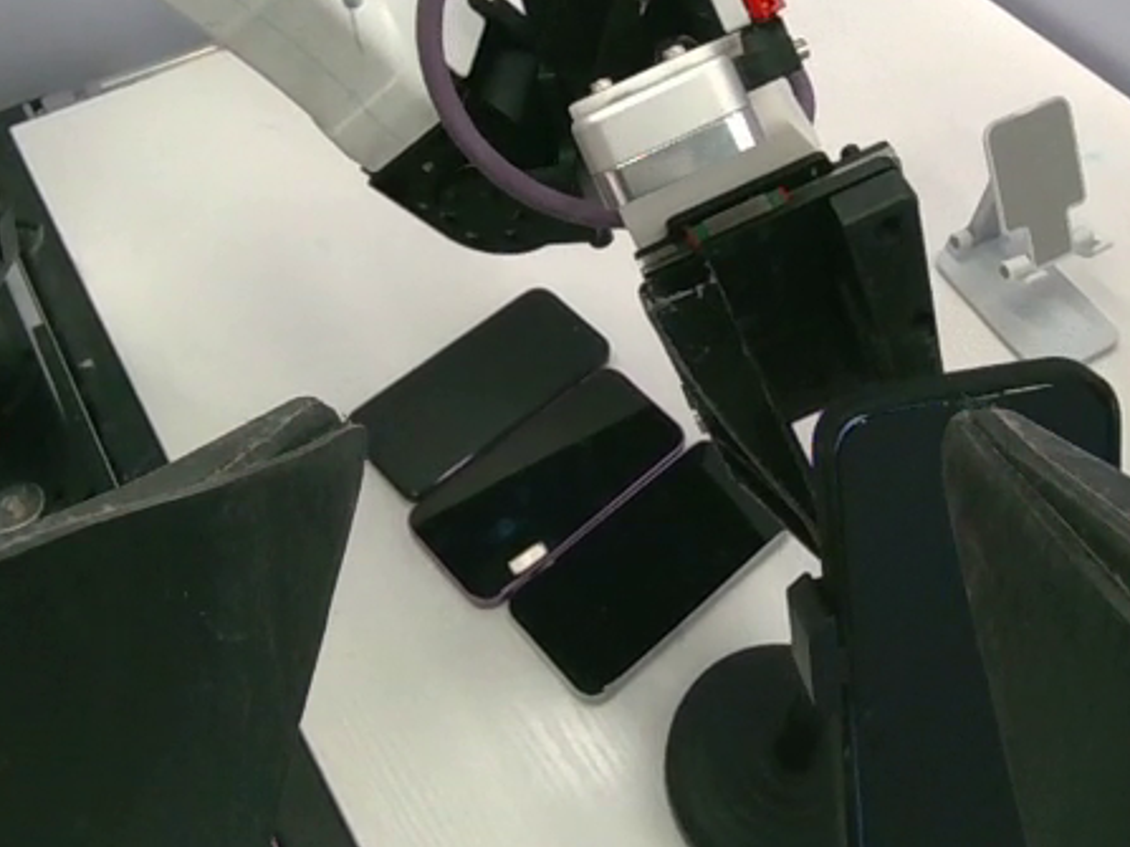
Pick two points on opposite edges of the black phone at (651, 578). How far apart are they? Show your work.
Real span ≈ 6.6 cm
Endpoints: (603, 521), (686, 619)
Apparent span = √((686 − 603)² + (619 − 521)²) = 128 px
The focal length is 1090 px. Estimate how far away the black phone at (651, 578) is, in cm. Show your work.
Distance = focal length × real span ÷ apparent span = 1090 × 6.6 ÷ 128 = 56.2 cm
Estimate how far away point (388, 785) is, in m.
0.490
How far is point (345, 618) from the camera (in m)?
0.539
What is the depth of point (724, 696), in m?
0.516
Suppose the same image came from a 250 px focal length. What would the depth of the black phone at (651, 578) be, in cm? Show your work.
Distance = focal length × real span ÷ apparent span = 250 × 6.6 ÷ 128 = 12.9 cm
